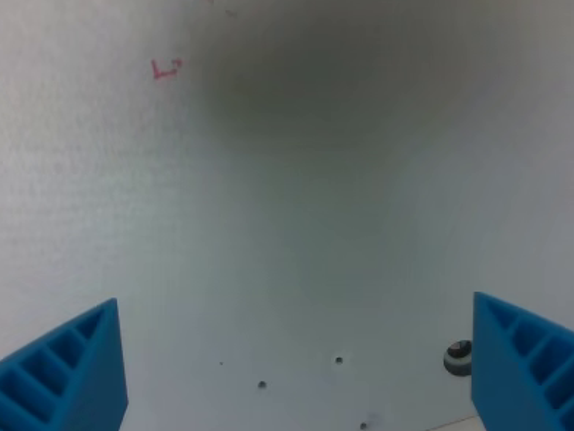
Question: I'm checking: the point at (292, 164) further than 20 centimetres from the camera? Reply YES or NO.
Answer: YES

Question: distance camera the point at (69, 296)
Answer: The point at (69, 296) sits about 37.7 centimetres away.

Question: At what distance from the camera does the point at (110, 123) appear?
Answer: Approximately 34.9 centimetres.

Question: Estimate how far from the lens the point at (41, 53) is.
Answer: The camera is 33.8 centimetres from the point at (41, 53).

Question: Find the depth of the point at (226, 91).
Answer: It's roughly 34.6 centimetres from the lens.

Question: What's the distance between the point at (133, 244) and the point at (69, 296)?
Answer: approx 3.8 centimetres

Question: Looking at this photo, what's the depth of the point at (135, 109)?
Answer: The point at (135, 109) sits about 34.7 centimetres away.

